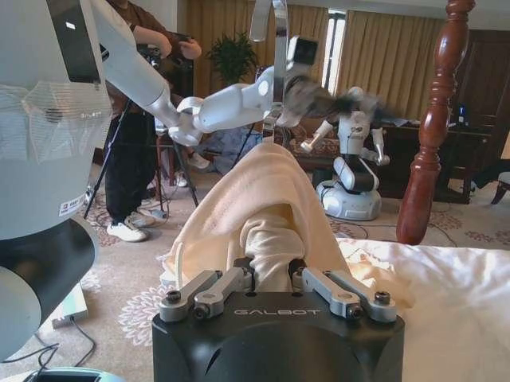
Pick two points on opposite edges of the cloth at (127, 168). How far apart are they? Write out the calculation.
Real size ~ 29.2 cm
Edge pixels: (108, 163), (153, 175)
Size in the image = sqrt((153 - 108)**2 + (175 - 163)**2) = 47 px
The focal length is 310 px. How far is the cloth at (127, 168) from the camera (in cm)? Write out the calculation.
Distance from the camera = focal length * real size / size in the image = 310 * 29.2 / 47 = 192.6 cm
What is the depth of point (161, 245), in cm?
201.4
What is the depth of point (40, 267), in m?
0.43
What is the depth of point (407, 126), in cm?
317.2
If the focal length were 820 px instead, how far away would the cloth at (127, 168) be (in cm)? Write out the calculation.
Distance from the camera = focal length * real size / size in the image = 820 * 29.2 / 47 = 509.4 cm
